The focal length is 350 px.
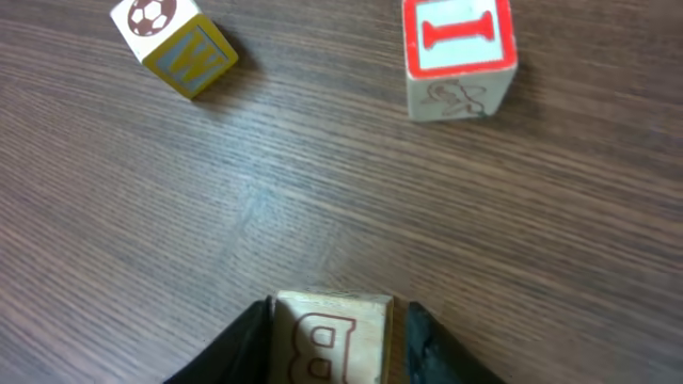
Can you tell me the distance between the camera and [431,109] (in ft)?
0.401

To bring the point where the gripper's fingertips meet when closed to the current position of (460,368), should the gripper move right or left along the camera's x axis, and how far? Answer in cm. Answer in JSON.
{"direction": "right", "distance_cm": 2.1}

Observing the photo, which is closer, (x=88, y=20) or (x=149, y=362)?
(x=149, y=362)

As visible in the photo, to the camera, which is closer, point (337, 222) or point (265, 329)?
point (265, 329)

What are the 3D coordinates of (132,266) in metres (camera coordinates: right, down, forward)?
(-0.084, 0.031, 0.141)

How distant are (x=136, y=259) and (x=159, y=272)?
13 mm

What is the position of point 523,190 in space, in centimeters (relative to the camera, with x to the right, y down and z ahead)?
(6.6, 0.0, 12.2)

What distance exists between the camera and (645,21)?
0.129 meters

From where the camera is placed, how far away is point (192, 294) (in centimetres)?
13.4

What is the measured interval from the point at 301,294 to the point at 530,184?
89 millimetres

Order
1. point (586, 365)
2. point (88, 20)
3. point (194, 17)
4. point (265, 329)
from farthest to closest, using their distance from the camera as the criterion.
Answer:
point (88, 20) > point (194, 17) > point (586, 365) > point (265, 329)

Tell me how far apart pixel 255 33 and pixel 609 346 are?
0.588ft

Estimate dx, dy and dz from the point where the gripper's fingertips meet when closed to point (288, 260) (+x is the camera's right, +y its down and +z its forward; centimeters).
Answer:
(-1.8, -0.8, 3.5)

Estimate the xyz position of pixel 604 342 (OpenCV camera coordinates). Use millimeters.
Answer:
(83, 48, 107)

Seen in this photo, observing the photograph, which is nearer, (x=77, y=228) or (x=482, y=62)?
(x=482, y=62)

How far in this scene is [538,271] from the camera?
0.115 meters

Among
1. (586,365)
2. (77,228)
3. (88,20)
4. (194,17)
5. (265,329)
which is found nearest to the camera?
(265,329)

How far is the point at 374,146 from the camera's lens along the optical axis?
0.136 m

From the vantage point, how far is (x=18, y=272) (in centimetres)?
14.9

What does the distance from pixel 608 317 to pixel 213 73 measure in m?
0.173

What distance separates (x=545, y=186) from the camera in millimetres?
121

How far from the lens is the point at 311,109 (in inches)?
5.67

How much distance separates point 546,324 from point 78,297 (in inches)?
6.99

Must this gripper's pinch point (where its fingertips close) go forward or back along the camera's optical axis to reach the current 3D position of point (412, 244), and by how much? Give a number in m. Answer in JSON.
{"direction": "forward", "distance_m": 0.029}

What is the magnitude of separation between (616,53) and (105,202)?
21.4cm

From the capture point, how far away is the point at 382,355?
0.280 ft

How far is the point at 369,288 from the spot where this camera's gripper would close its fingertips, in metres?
0.030
